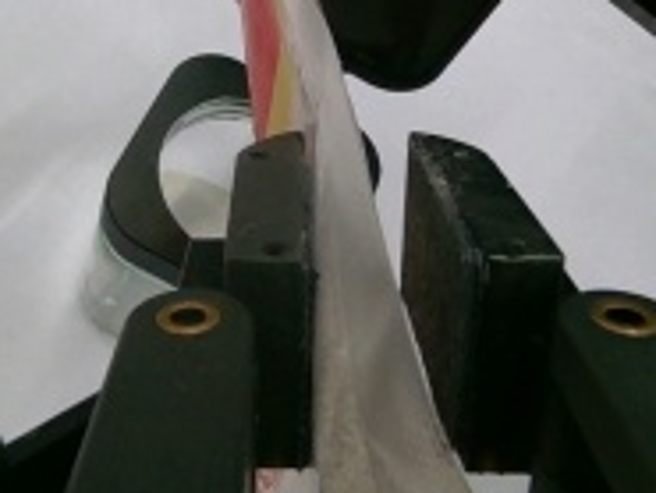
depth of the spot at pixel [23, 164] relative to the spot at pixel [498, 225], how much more about 20.2 cm
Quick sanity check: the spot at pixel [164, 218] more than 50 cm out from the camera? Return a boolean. false
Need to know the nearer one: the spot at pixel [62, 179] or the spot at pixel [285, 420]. the spot at pixel [285, 420]
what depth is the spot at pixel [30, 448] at about 6.9 cm
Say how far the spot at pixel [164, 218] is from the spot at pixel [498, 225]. about 14.2 cm
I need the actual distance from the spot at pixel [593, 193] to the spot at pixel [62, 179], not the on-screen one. about 25.2 cm
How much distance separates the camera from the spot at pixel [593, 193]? about 38.6 cm
